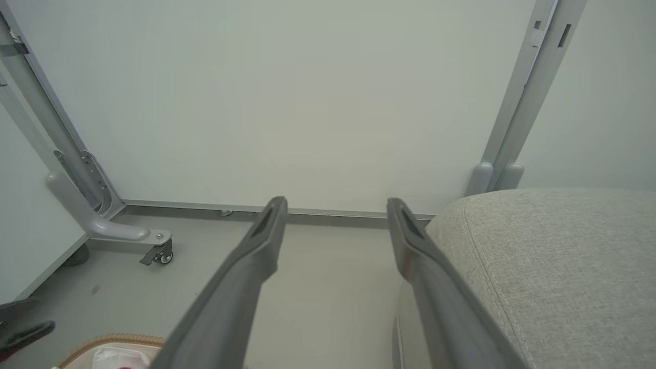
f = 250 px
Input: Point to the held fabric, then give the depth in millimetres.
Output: not found
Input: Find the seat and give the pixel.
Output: <553, 246>
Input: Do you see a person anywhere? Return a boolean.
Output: false
